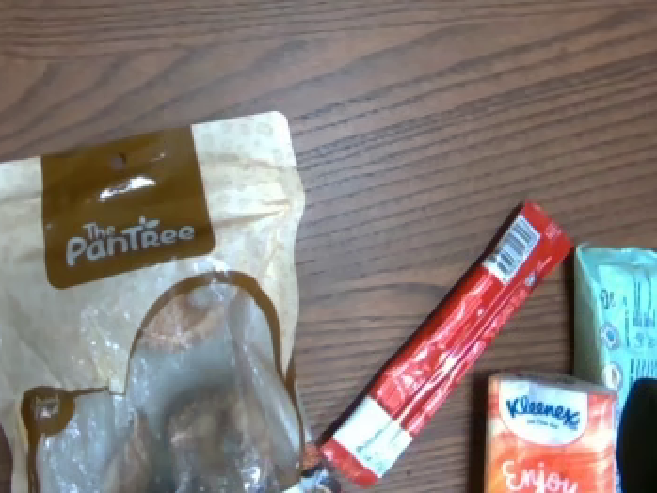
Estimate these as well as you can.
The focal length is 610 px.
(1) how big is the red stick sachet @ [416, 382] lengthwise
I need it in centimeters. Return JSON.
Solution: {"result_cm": 15.8}
